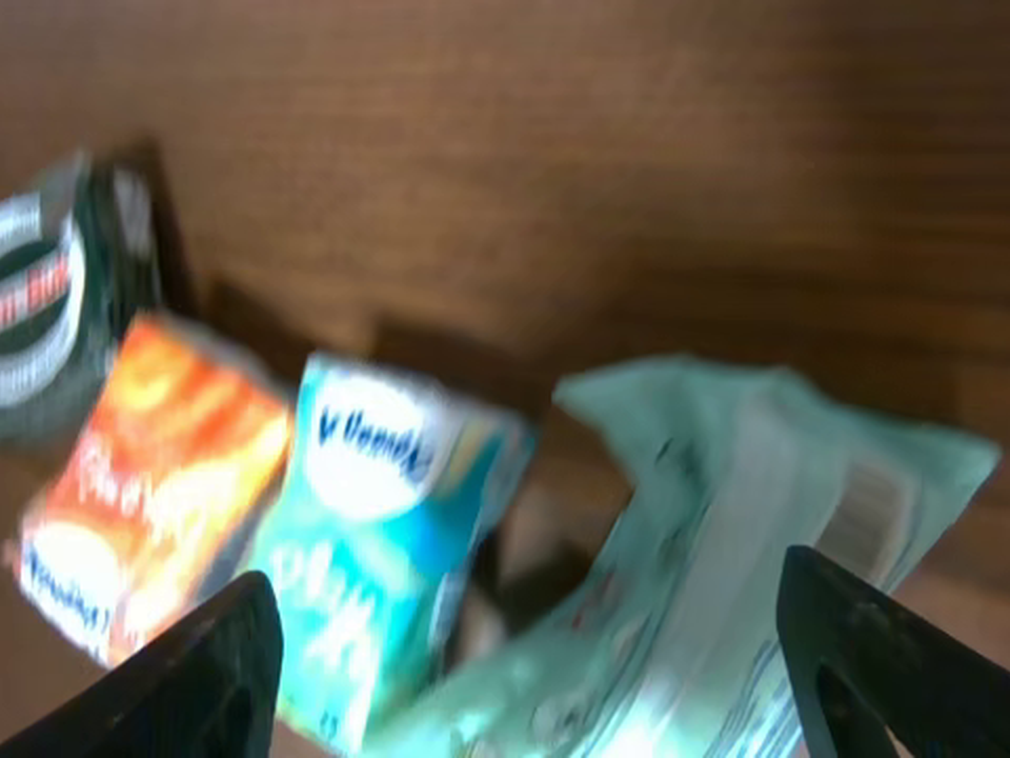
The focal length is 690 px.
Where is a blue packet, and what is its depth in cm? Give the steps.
Position in the image: (379, 525)
Endpoints: (264, 518), (462, 599)
Apparent size = √((462 − 264)² + (599 − 518)²) = 214 px
Physical size ≈ 4.6 cm
Depth = focal length × physical size / apparent size = 690 × 4.6 / 214 = 14.8 cm
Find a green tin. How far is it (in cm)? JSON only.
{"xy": [26, 295], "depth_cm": 18.2}
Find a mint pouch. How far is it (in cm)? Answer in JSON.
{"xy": [750, 525], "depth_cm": 12.2}
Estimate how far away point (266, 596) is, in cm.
9.4
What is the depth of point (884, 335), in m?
0.145
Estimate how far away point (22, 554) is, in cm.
16.0
